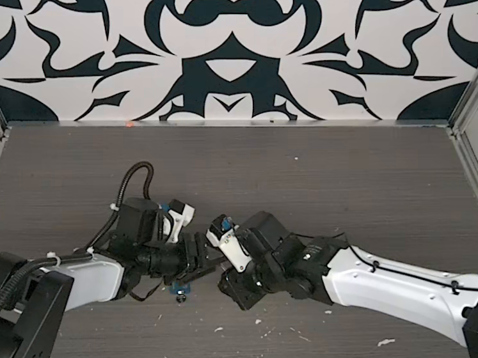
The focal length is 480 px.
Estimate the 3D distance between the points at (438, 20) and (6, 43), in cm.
96.6
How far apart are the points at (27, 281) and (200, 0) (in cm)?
71.6
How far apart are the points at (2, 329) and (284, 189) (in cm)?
73.4
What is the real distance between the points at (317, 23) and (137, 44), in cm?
40.7
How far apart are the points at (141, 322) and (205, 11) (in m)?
0.656
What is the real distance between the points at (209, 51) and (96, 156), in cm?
38.7
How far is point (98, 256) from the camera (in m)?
0.688
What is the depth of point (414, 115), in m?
1.285
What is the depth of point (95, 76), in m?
1.174
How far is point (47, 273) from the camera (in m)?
0.515
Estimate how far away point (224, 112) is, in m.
1.263
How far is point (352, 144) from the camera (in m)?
1.248
